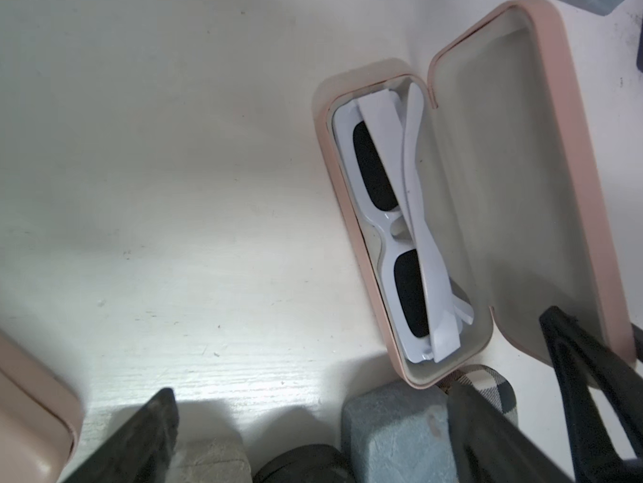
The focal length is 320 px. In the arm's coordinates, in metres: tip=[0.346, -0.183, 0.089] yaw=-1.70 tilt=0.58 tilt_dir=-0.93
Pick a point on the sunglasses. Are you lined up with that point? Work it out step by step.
Sunglasses: pixel (390, 222)
Spot straight below the gripper: (254, 312)
Gap right in the image ~ 0.081 m
Gap up in the image ~ 0.043 m
Image right, in the arm's axes = (cos(yaw), sin(yaw)) = (cos(-1.70), sin(-1.70)) = (-0.129, -0.992)
Image up, in the arm's axes = (-sin(yaw), cos(yaw)) = (0.992, -0.129)
Move = gap right * image right + gap up * image up = 0.081 * (-0.129, -0.992) + 0.043 * (0.992, -0.129) = (0.032, -0.086) m
Goal = tip + move = (0.346, -0.183) + (0.032, -0.086) = (0.378, -0.269) m
Length of the move = sqrt(0.032**2 + (-0.086)**2) = 0.092 m
Lined up (within 0.02 m)? 0.092 >= 0.02, so no
